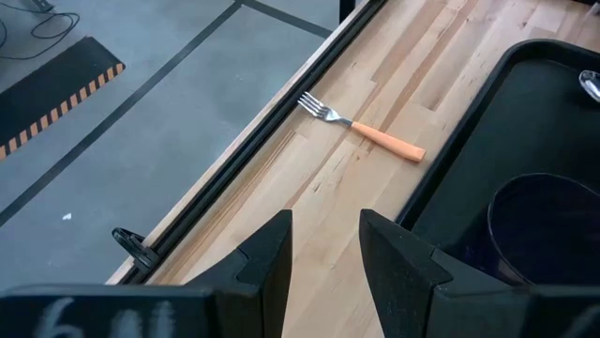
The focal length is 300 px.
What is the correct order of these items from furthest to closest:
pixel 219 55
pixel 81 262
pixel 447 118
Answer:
1. pixel 219 55
2. pixel 81 262
3. pixel 447 118

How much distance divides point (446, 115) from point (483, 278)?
1.445 ft

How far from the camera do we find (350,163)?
1.419 feet

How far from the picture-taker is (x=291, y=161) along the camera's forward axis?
0.44m

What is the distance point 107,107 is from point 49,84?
1.632 feet

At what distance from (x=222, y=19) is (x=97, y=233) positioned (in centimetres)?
144.1

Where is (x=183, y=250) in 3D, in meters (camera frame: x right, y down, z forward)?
(-0.158, 0.104, 0.402)

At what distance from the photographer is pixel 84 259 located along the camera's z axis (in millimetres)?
1329

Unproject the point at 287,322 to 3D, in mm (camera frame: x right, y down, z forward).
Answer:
(-17, 175, 351)

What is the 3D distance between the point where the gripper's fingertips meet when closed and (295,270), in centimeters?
28.6

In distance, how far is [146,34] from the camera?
196.1cm

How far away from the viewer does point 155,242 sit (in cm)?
39.6

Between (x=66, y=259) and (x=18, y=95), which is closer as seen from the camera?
(x=66, y=259)

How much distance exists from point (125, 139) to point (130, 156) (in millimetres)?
121

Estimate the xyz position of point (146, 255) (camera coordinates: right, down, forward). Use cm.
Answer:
(-19.4, 10.4, 37.5)

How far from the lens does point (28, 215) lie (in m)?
1.46

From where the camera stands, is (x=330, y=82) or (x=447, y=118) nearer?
(x=447, y=118)

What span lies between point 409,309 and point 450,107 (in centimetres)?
45.2

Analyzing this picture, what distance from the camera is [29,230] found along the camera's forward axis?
4.675 ft

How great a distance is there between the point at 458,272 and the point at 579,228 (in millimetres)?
246

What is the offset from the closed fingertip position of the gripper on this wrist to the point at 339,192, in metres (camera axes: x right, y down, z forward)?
(0.041, 0.010, 0.305)

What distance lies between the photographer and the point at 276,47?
1.76 metres

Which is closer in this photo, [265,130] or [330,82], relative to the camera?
[265,130]

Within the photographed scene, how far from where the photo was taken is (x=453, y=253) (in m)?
0.36

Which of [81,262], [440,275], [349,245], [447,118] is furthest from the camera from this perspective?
[81,262]

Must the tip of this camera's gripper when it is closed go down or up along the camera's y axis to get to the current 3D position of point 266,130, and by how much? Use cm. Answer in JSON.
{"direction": "up", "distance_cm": 8.2}

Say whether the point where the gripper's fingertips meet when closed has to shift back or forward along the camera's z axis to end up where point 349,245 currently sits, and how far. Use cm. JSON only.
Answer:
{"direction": "forward", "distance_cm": 27.3}
